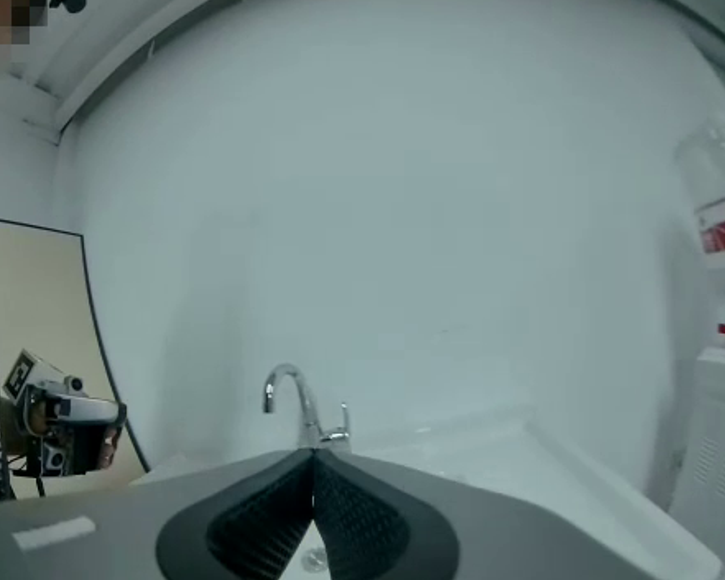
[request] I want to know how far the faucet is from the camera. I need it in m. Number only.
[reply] 0.508
